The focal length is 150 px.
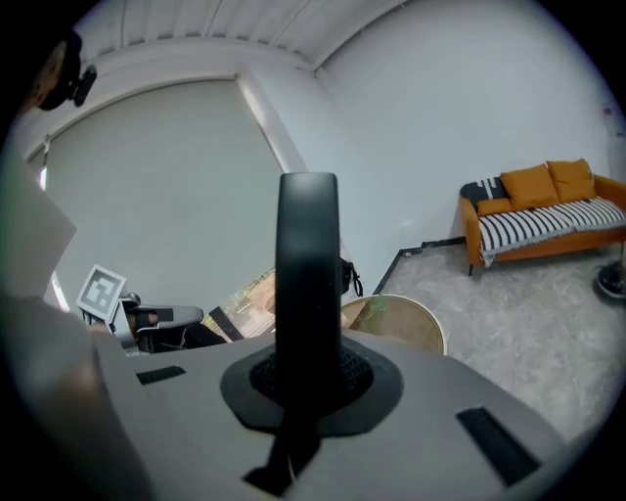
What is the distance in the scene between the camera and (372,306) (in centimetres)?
70.4

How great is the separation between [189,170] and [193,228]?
0.38 metres

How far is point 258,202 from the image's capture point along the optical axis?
0.97 meters

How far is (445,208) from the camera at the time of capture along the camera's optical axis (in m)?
1.31

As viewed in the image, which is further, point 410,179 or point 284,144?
point 410,179

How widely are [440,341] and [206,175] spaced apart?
144.2 centimetres

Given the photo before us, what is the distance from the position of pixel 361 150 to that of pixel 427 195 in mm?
926

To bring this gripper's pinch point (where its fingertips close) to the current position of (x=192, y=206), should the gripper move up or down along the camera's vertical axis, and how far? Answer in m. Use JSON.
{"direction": "up", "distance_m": 0.324}

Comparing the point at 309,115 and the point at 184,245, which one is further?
the point at 309,115

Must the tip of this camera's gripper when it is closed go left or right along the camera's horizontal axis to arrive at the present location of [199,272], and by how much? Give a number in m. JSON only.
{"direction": "left", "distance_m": 0.664}

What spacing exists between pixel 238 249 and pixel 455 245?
2.19m

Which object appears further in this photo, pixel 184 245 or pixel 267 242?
pixel 267 242

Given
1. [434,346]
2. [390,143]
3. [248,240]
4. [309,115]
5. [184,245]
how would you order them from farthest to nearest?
[390,143] → [309,115] → [248,240] → [184,245] → [434,346]

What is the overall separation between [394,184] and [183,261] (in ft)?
6.77

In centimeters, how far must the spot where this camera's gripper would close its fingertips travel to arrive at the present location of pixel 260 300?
116.7

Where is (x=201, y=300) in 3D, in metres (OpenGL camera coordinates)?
(-0.656, -0.276, -0.703)

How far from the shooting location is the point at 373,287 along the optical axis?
133.2cm

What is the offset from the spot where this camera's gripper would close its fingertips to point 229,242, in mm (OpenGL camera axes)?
(-531, 117, -730)

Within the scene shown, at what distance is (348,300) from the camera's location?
3.558 ft

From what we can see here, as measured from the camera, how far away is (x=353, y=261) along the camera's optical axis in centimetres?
118.0

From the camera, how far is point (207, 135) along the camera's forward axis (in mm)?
748

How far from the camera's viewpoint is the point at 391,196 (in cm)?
163.1

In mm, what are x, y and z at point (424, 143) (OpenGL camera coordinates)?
(1109, 1123, -1119)

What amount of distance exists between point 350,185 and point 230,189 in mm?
992

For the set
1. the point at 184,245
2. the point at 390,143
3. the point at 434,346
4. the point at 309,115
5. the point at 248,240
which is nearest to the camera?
the point at 434,346

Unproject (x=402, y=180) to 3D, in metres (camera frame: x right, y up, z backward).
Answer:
(0.977, 0.824, -1.466)

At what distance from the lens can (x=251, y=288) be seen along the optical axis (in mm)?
1101
